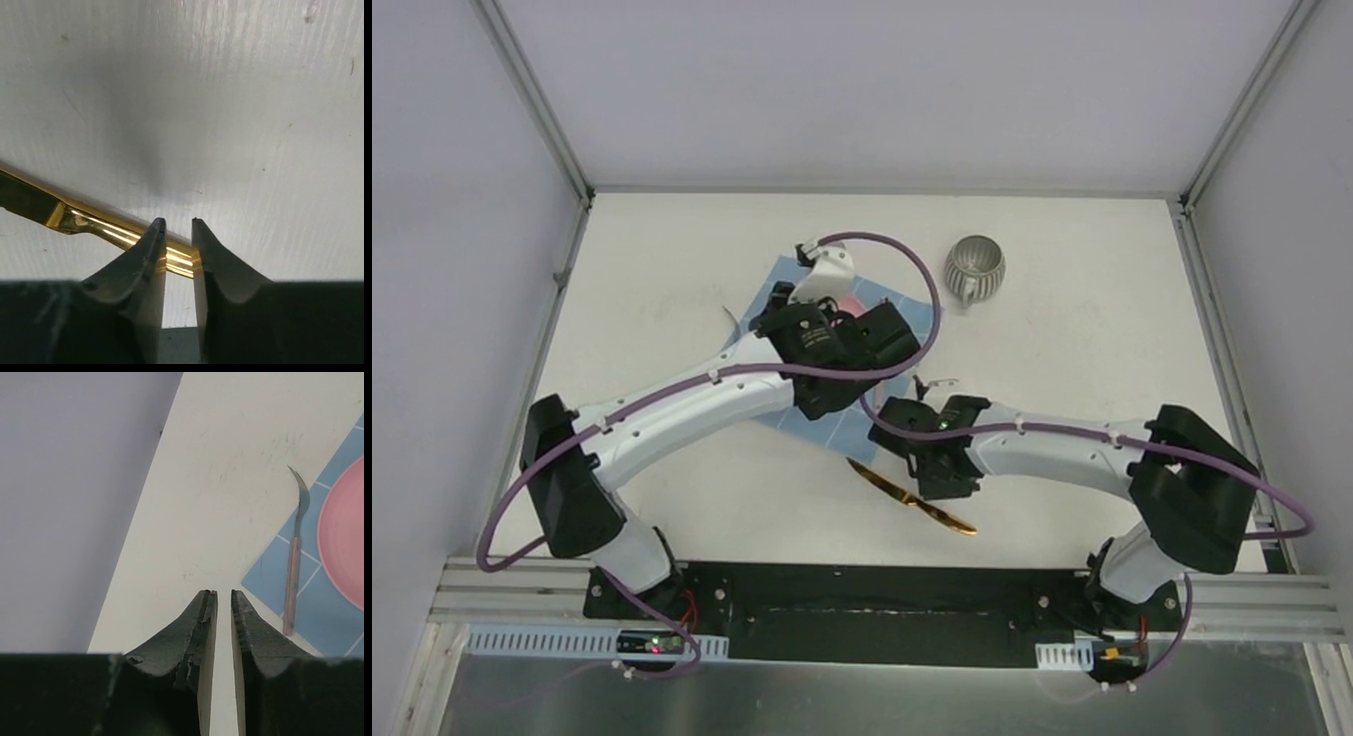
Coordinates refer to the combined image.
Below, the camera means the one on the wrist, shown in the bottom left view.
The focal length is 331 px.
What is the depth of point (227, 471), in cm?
51.7
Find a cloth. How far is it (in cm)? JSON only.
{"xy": [355, 626], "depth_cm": 35.5}
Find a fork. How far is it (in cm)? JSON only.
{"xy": [292, 577], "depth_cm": 40.2}
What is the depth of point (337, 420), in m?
0.44
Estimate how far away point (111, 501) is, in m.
0.63
